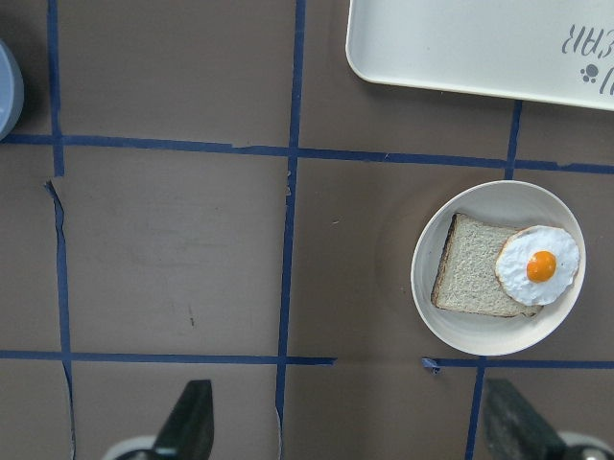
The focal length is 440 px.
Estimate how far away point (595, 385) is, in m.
0.555
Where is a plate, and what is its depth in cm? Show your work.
Pixel: (514, 203)
Opposite edges: (433, 332), (563, 203)
Apparent size = √((563 − 433)² + (332 − 203)²) = 183 px
Actual size ≈ 19.7 cm
Depth = focal length × actual size ÷ apparent size = 440 × 19.7 ÷ 183 = 47.4 cm
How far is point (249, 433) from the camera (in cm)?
53.1
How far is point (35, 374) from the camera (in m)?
0.498
